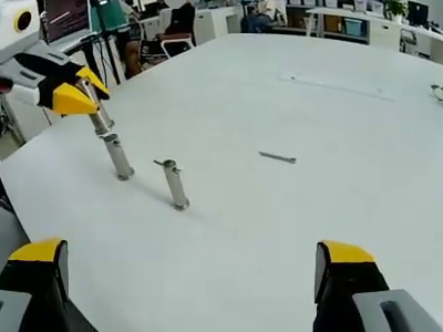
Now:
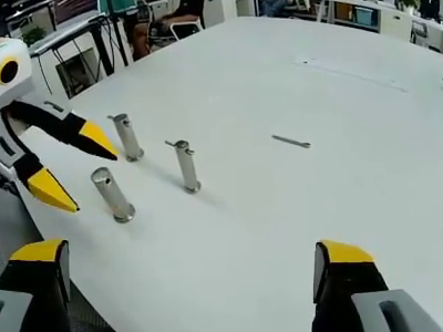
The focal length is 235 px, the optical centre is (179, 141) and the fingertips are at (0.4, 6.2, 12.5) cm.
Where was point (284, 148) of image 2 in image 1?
[271, 164]
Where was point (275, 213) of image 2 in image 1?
[262, 226]
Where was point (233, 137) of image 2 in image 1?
[220, 155]
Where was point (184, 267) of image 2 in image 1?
[174, 282]
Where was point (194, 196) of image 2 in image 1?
[183, 213]
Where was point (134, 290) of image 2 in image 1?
[127, 305]
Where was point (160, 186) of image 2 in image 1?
[149, 204]
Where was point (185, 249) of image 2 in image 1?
[175, 265]
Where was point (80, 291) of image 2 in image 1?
[75, 306]
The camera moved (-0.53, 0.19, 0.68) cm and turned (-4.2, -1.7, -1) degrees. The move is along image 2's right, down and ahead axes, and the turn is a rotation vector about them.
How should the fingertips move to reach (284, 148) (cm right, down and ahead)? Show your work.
Same point in image 1: (271, 164)
Lens distortion: small
Without the rotation = (271, 164) rotated by (4.2, 1.7, 1) degrees = (278, 149)
Parallax in x = 278 - 284 = -6 px, too small to triangulate
Depth by eye: about 27.4 cm
Right of the camera: about 13.2 cm
Down from the camera: about 0.9 cm
From the fingertips = (right, down, depth) - fingertips = (13.2, 0.9, 27.4) - (0.4, 6.2, 12.5) = (12.8, -5.3, 14.9) cm
Between the fingers? no
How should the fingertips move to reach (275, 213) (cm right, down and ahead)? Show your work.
Same point in image 1: (262, 226)
Lens distortion: too large to triangulate
Depth by eye: about 20.7 cm
Right of the camera: about 9.3 cm
Down from the camera: about 7.0 cm
From the fingertips = (right, down, depth) - fingertips = (9.3, 7.0, 20.7) - (0.4, 6.2, 12.5) = (8.9, 0.8, 8.2) cm
Between the fingers? no
